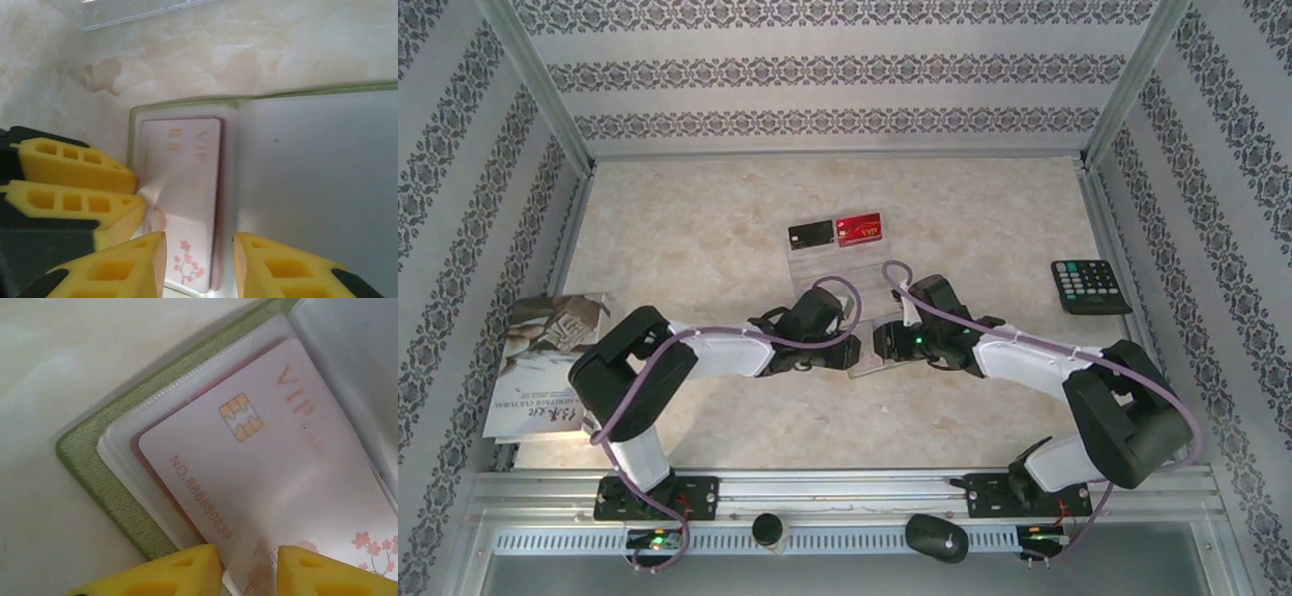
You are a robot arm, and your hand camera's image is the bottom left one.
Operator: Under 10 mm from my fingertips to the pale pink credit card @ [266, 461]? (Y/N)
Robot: N
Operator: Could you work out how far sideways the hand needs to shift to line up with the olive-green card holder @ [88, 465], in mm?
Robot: Just about 40 mm left.
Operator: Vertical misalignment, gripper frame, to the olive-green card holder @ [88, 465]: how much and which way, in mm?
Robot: 28 mm up relative to the gripper axis.
